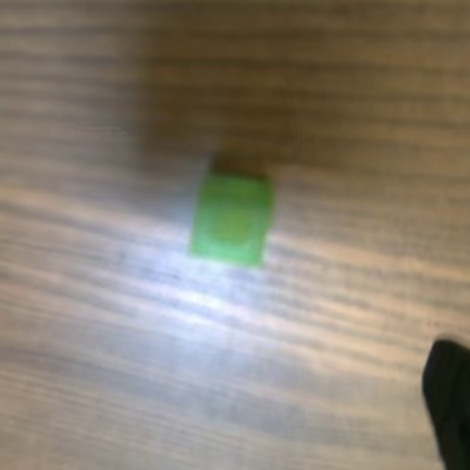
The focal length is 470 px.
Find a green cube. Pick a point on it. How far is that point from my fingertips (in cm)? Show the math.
Where the fingertips would meet: at (192, 360), depth ≈ 9.9 cm
Green cube: at (232, 218), depth ≈ 16.3 cm
Ahead = object depth - fingertip depth = 16.3 - 9.9 = 6.4 cm
Right of the fingertips ≈ 1.4 cm
Down from the fingertips ≈ -2.9 cm
Distance = √(ahead² + right² + down²) = √(6.4² + 1.4² + (-2.9)²) = 7.2 cm
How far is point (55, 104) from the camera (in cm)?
19.1
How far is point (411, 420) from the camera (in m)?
0.197
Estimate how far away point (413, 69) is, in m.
0.171
